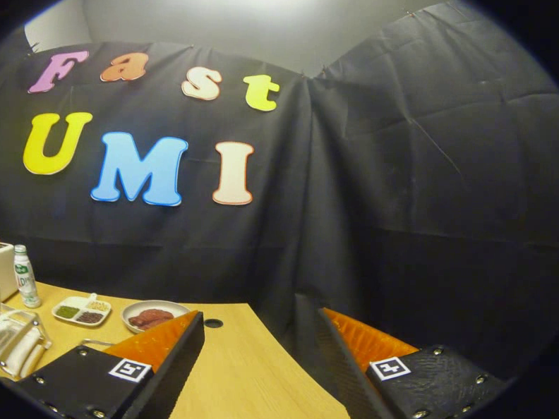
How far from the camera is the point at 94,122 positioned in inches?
24.95

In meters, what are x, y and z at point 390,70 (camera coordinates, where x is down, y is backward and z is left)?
(-0.640, -0.675, -0.452)

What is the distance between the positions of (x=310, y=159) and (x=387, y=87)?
20.77 inches

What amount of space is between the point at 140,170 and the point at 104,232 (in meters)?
0.298

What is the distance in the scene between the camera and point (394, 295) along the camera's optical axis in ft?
1.970

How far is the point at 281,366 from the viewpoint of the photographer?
1.103ft

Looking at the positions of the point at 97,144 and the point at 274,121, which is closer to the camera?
the point at 97,144

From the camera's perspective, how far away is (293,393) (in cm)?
25.2

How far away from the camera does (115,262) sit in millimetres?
663

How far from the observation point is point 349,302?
29.59 inches

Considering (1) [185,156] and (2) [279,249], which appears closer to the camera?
(1) [185,156]

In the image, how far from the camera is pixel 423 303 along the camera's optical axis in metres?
0.504

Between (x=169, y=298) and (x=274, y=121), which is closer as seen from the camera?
(x=169, y=298)

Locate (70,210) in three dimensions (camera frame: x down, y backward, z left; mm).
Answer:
(-12, -583, 748)

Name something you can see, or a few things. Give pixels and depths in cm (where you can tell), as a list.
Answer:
- small bottle [25, 277]
- dish rack [10, 344]
- wooden table [243, 397]
- divided dish [82, 310]: 35.3 cm

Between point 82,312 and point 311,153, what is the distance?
1109mm

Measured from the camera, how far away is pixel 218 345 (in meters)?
0.392

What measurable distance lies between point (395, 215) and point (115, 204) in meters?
0.953
